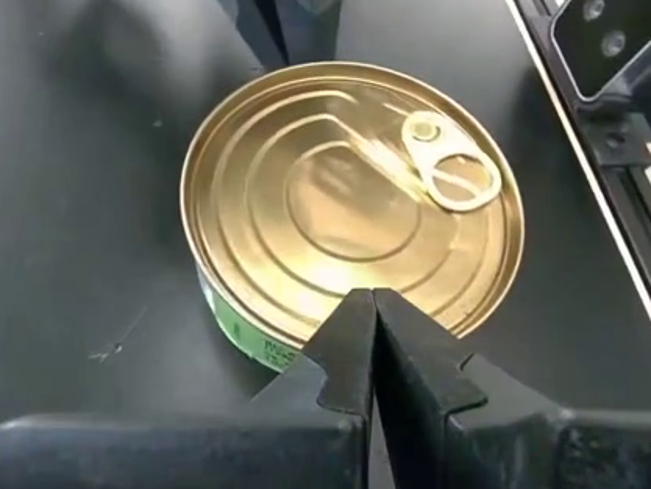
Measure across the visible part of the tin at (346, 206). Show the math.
True size ≈ 8.1 cm
Opposite edges: (187, 236), (512, 176)
Size in the image = sqrt((512 - 187)^2 + (236 - 176)^2) = 330 px
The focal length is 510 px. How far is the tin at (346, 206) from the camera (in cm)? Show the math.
Distance = focal length * true size / size in the image = 510 * 8.1 / 330 = 12.5 cm
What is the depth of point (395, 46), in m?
0.20
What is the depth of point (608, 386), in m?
0.15
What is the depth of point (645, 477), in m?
0.04
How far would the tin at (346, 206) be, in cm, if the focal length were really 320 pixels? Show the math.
Distance = focal length * true size / size in the image = 320 * 8.1 / 330 = 7.9 cm
